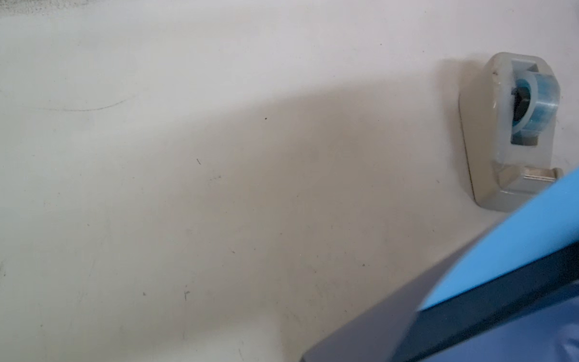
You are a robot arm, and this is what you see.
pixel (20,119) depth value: 0.286 metres
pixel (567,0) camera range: 0.368 metres
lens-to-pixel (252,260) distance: 0.238 metres
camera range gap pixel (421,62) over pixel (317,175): 0.054 metres
